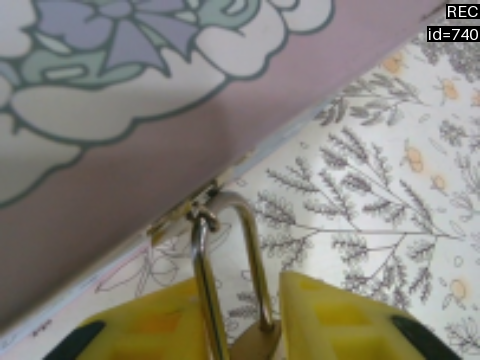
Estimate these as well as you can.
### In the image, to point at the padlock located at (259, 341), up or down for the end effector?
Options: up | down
down

